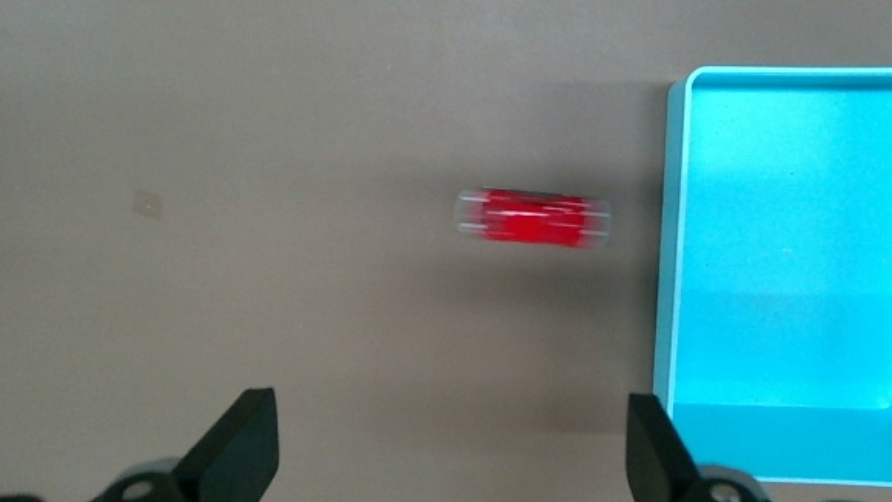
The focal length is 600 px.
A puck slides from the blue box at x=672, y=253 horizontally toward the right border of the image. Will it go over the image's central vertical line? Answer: No
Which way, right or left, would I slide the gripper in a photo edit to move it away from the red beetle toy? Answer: Left
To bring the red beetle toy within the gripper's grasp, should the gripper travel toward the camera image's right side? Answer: Yes
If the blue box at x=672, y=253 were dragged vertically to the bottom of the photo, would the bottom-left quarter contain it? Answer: No
